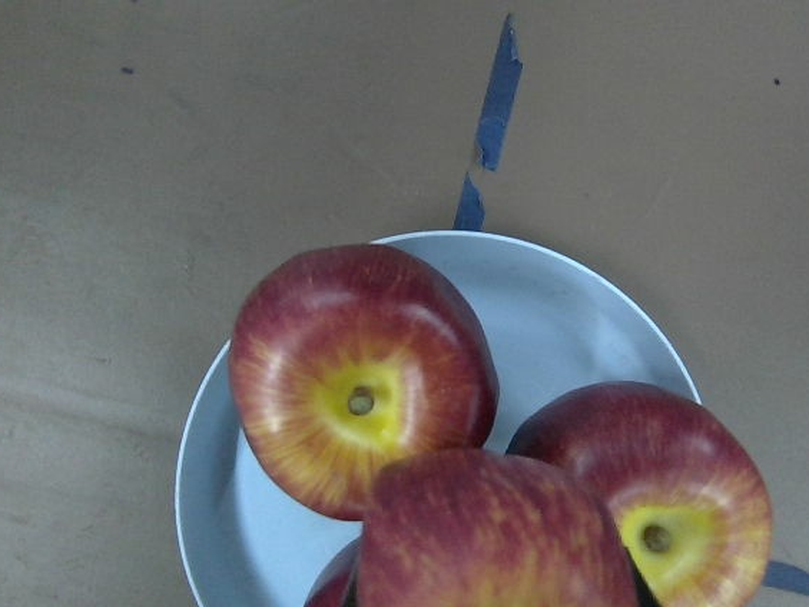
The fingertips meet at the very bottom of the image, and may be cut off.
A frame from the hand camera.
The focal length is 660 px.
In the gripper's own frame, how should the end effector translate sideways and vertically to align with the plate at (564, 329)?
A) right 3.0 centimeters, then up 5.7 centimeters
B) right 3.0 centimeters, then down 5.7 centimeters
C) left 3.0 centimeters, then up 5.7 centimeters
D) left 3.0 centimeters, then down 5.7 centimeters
A) right 3.0 centimeters, then up 5.7 centimeters
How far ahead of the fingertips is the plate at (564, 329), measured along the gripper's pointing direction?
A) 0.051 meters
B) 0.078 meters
B) 0.078 meters
